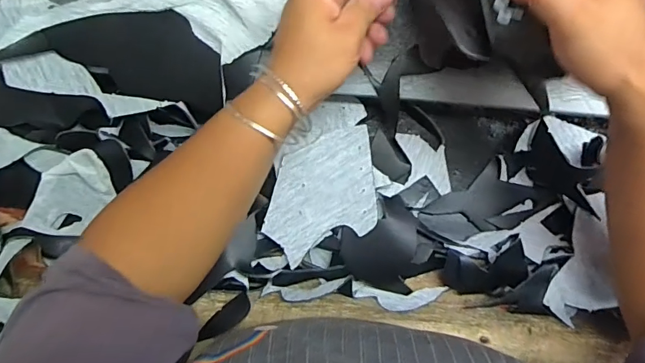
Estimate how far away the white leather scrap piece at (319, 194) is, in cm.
42.1
